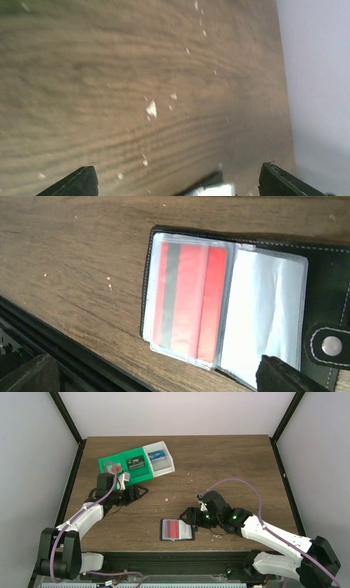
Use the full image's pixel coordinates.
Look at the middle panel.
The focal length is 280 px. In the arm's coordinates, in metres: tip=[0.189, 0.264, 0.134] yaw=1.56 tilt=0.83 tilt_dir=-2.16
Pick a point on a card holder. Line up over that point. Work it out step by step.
Card holder: pixel (333, 280)
Going straight down, the gripper lands at: (273, 324)
Error right in the picture ≈ 0.032 m
Error up in the picture ≈ 0.028 m
Picture right, in the arm's axes = (cos(yaw), sin(yaw)) = (cos(1.56), sin(1.56)) = (0.011, 1.000)
Picture up, in the arm's axes = (-sin(yaw), cos(yaw)) = (-1.000, 0.011)
Move = error right · picture right + error up · picture up = 0.032 · (0.011, 1.000) + 0.028 · (-1.000, 0.011) = (-0.028, 0.032) m
Goal = tip + move = (0.189, 0.264) + (-0.028, 0.032) = (0.161, 0.296) m
Distance to move = √((-0.028)² + 0.032²) = 0.043 m
Already lined up (within 0.02 m)? 0.043 ≥ 0.02, so no
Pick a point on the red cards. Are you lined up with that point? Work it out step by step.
Red cards: pixel (192, 301)
Going straight down, the gripper lands at: (273, 324)
Error right in the picture ≈ -0.058 m
Error up in the picture ≈ 0.009 m
Picture right, in the arm's axes = (cos(yaw), sin(yaw)) = (cos(1.56), sin(1.56)) = (0.011, 1.000)
Picture up, in the arm's axes = (-sin(yaw), cos(yaw)) = (-1.000, 0.011)
Move = error right · picture right + error up · picture up = -0.058 · (0.011, 1.000) + 0.009 · (-1.000, 0.011) = (-0.010, -0.058) m
Goal = tip + move = (0.189, 0.264) + (-0.010, -0.058) = (0.179, 0.206) m
Distance to move = √((-0.010)² + (-0.058)²) = 0.059 m
Lined up (within 0.02 m)? 0.059 ≥ 0.02, so no
